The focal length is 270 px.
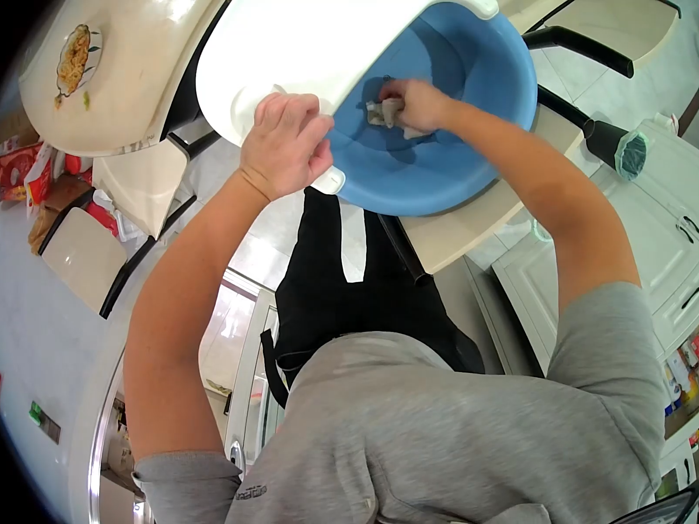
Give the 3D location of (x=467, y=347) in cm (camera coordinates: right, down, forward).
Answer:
(21.6, 16.1, 44.8)

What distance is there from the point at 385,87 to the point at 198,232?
348 mm

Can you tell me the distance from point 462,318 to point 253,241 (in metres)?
1.045

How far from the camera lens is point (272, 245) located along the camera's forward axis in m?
1.343

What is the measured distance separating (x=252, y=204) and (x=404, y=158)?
28.9cm

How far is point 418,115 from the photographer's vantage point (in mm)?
334

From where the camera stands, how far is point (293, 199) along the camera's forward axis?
1142 mm

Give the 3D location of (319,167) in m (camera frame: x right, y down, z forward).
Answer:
(-0.038, -0.115, 0.314)

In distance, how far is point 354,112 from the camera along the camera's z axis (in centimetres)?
41.6

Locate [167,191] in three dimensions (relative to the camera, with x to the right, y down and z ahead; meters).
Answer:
(-0.572, -0.210, 0.674)

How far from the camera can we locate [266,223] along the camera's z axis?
128.3 centimetres

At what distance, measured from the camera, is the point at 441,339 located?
0.434m

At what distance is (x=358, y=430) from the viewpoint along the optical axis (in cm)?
18.9

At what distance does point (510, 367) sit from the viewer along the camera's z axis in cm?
74.2

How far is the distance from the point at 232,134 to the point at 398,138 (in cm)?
29.5

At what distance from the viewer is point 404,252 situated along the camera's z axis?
0.456m

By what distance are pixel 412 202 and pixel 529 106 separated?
232 millimetres

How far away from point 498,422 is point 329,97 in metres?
0.357
